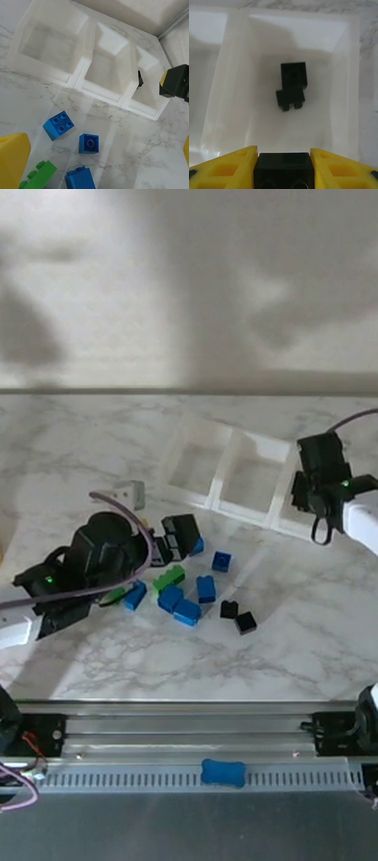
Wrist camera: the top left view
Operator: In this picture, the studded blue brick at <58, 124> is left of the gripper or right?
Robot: My answer: left.
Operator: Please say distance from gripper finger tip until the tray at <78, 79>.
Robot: I'd put it at 21.9 cm.
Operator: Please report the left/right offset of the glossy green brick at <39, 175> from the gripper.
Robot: About 9.1 cm to the left, I think.
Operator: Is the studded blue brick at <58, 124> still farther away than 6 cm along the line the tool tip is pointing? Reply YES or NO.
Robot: YES
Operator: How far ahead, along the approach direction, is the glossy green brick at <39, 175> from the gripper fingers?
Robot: 5.5 cm or so.
